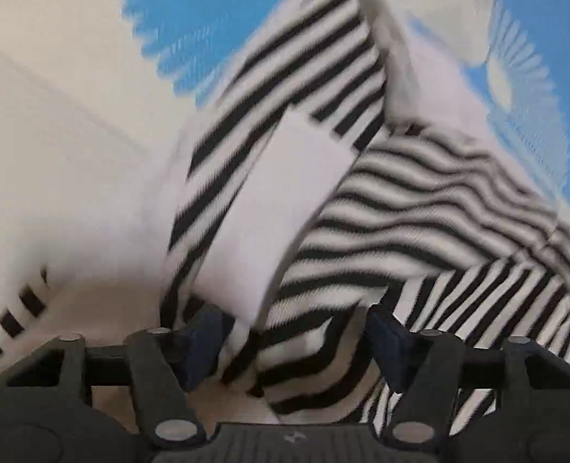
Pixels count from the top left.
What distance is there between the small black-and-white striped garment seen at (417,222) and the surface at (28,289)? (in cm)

Approx. 18.2 cm

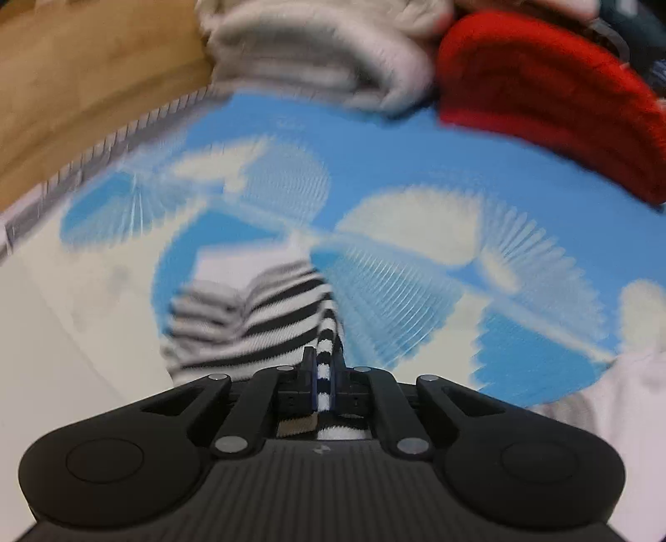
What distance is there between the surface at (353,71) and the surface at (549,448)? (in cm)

Approx. 62.3 cm

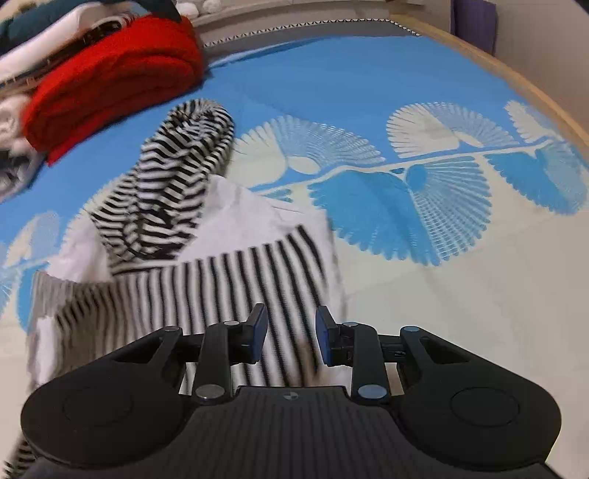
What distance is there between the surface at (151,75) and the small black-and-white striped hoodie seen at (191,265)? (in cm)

Approx. 56.3 cm

